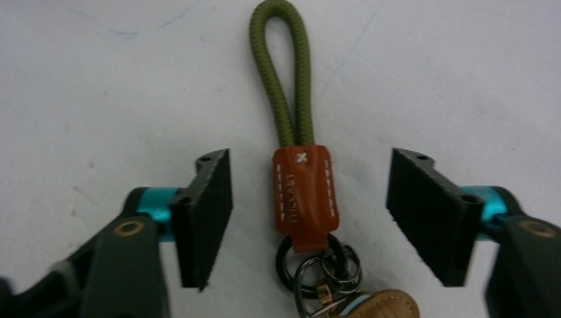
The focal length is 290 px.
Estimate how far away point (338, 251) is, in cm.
10.9
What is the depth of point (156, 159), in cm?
12.2
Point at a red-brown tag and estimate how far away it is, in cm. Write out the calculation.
Pixel: (304, 188)
Edge pixels: (303, 145), (308, 250)
Apparent size = √((308 - 303)² + (250 - 145)²) = 105 px
True size ≈ 3.9 cm
Depth = focal length · true size / apparent size = 290 · 3.9 / 105 = 10.8 cm
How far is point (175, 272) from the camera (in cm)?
10.2
